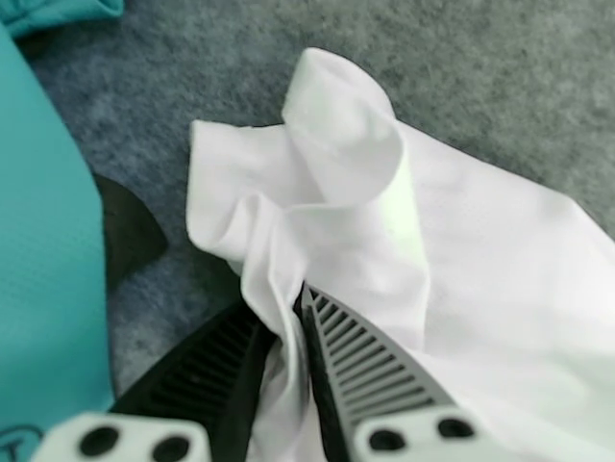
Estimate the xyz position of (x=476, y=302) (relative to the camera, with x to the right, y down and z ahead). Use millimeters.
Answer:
(61, 26, 151)

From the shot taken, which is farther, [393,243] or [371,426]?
[393,243]

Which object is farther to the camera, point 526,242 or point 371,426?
point 526,242

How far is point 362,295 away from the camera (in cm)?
14.4

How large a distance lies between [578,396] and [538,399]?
1.4cm

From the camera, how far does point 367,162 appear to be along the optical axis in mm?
141

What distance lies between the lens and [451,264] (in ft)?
0.500

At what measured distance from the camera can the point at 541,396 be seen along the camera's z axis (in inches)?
5.90

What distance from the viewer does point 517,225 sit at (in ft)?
0.495

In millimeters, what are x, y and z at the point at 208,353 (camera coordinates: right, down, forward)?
(-22, 30, 105)

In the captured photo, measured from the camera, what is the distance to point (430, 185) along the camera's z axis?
0.147 metres

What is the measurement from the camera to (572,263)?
15.0 centimetres

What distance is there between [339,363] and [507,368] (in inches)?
3.15

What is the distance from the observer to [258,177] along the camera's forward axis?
0.463ft

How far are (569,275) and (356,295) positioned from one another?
0.074 metres

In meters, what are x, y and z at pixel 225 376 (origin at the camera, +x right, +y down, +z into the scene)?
(-0.017, 0.034, 0.100)

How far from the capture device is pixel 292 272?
0.467ft

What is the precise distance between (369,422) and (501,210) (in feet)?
0.327

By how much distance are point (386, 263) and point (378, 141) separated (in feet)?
0.130

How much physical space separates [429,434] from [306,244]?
78mm

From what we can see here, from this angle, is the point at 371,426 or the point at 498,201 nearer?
the point at 371,426
